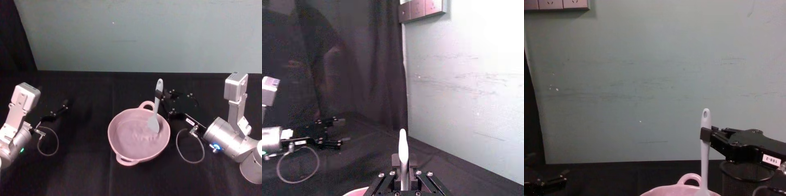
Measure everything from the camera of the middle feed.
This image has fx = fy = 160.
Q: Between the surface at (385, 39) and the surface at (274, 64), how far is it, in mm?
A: 536 mm.
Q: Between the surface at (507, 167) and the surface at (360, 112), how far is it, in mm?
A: 751 mm.
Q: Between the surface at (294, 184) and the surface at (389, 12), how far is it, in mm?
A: 850 mm.
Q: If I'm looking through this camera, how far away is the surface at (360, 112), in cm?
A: 95.2 cm.
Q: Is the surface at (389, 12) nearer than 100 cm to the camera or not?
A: Yes.
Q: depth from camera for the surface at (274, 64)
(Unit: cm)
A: 69.2 cm.
